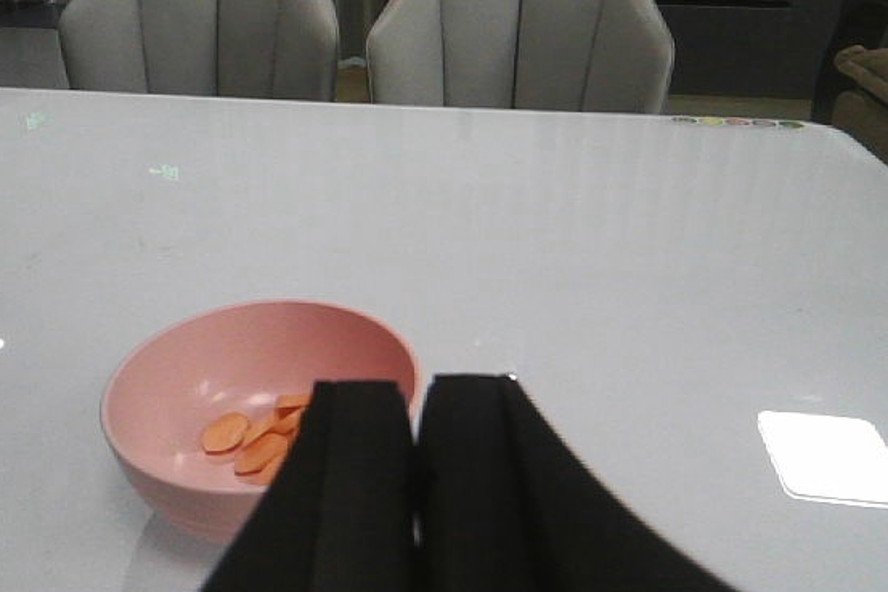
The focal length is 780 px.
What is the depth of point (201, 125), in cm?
83.2
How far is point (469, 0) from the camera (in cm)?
121.7
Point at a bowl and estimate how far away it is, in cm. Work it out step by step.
Location: (228, 360)
Opposite edges: (130, 482), (363, 314)
Size in the image = √((363 - 130)² + (482 - 314)²) = 287 px
Physical size ≈ 13.1 cm
Depth = focal length × physical size / size in the image = 780 × 13.1 / 287 = 35.6 cm
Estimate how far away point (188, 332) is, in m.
0.374
